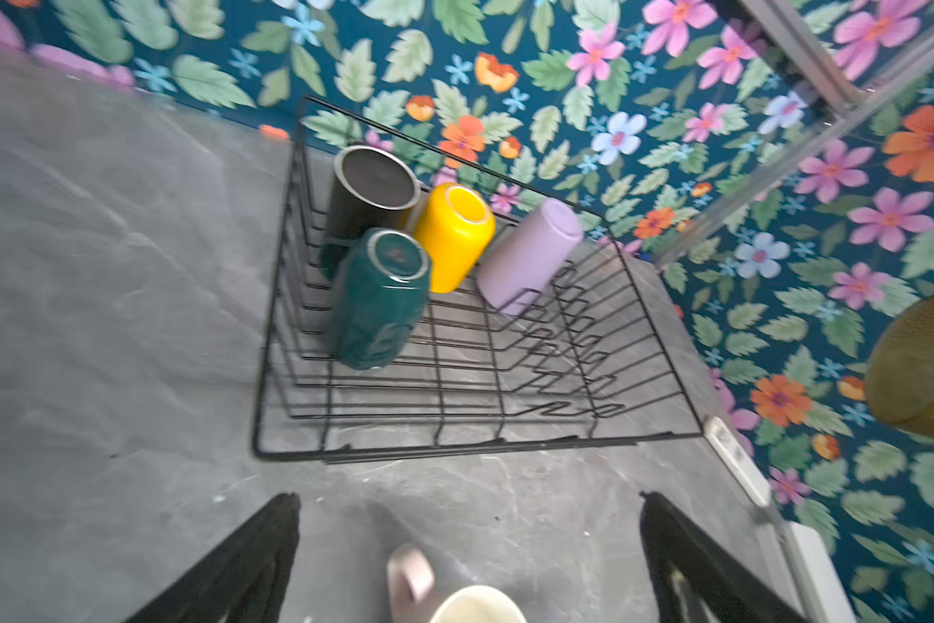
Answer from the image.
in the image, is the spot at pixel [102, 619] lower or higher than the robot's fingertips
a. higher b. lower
b. lower
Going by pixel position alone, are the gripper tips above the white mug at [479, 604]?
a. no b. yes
b. yes
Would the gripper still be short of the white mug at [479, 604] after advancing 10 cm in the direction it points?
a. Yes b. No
b. No
